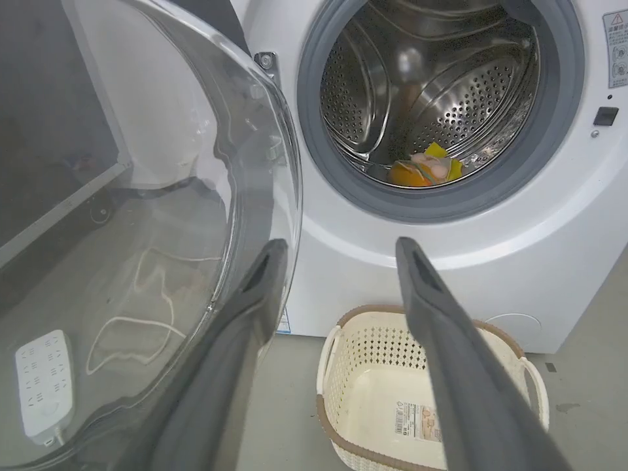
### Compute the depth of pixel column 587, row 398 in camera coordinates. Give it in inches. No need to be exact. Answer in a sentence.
The z-distance from the camera to pixel column 587, row 398 is 21 in.

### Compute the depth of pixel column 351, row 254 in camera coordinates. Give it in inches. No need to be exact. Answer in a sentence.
The z-distance from the camera to pixel column 351, row 254 is 21 in.

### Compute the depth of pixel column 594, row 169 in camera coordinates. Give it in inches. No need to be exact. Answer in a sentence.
The z-distance from the camera to pixel column 594, row 169 is 15 in.

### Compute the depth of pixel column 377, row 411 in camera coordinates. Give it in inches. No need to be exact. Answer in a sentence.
The z-distance from the camera to pixel column 377, row 411 is 22 in.

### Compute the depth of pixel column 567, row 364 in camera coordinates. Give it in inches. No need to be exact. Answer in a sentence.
The z-distance from the camera to pixel column 567, row 364 is 23 in.

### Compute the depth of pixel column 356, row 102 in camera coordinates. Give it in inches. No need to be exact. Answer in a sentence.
The z-distance from the camera to pixel column 356, row 102 is 30 in.

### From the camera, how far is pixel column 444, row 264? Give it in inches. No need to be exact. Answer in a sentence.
From the viewpoint of this photo, pixel column 444, row 264 is 20 in away.

